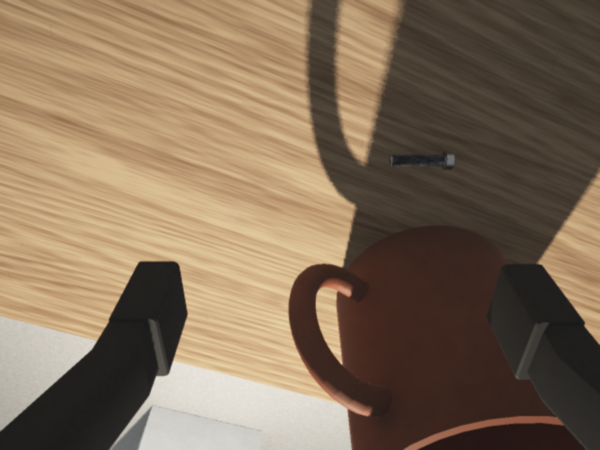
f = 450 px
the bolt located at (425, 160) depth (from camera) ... 18.3 centimetres
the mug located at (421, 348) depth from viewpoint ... 15.1 centimetres
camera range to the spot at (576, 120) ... 18.1 centimetres
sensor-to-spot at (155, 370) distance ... 10.4 centimetres
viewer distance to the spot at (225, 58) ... 16.7 centimetres
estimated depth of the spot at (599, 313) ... 23.6 centimetres
